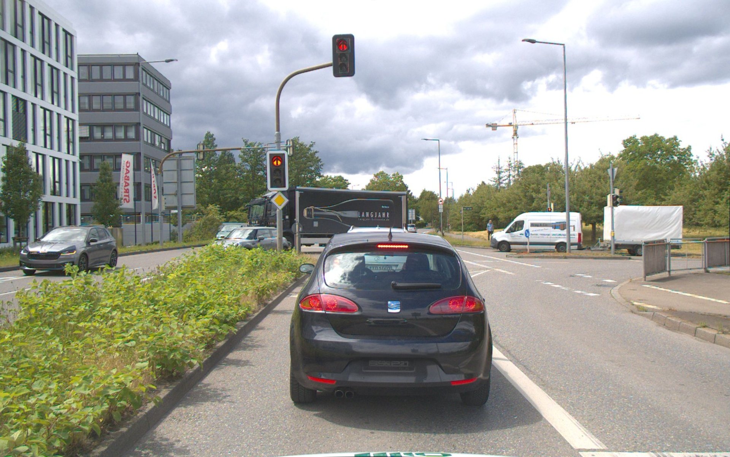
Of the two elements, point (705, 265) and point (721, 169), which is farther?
point (721, 169)

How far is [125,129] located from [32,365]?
240 ft

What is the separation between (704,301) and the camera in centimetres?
1257

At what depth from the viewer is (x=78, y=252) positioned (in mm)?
18707

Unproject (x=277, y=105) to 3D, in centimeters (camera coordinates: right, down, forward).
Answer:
(-281, -342, 1853)

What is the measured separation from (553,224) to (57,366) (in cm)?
3748

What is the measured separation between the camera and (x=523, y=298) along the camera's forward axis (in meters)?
13.5

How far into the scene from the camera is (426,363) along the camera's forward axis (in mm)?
4645

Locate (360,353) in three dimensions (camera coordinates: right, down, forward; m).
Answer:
(-0.08, 0.97, 4.82)

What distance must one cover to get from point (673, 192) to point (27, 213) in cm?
4694

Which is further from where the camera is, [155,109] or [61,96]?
[155,109]

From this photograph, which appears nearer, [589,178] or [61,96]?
[589,178]

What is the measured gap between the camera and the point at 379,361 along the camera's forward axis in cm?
454

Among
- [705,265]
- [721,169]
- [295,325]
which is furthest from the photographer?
[721,169]

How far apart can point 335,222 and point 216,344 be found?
27.7 meters

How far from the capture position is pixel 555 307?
11837 mm

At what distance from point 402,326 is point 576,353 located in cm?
386

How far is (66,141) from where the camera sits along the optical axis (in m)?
51.5

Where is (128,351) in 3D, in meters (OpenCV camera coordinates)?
(-2.25, 1.12, 5.68)

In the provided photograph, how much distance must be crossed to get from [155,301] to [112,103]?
235ft

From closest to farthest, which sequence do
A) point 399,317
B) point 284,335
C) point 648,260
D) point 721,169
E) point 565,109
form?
point 399,317 → point 284,335 → point 648,260 → point 565,109 → point 721,169

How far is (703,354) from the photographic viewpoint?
7.63 metres

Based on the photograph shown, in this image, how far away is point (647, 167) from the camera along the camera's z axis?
203ft
